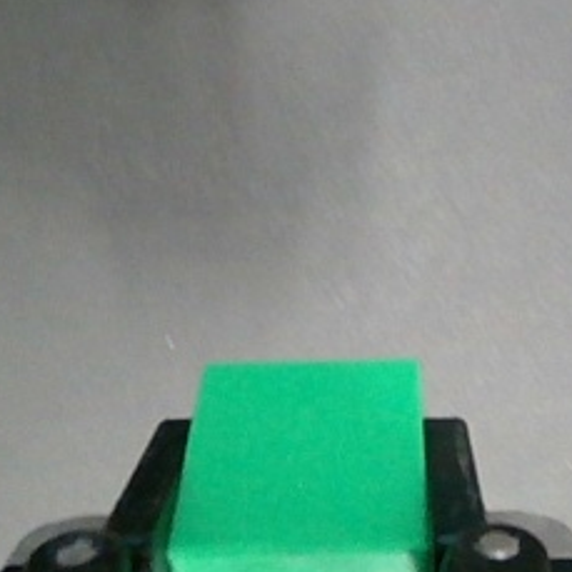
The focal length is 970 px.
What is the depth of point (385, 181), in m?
0.24
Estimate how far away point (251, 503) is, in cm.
12.8
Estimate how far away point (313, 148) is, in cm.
23.0
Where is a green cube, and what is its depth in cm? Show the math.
Position in the image: (305, 523)
Opposite edges: (171, 527), (430, 527)
Apparent size = 430 - 171 = 259 px
Actual size ≈ 3.4 cm
Distance from the camera = focal length · actual size / apparent size = 970 · 3.4 / 259 = 12.7 cm
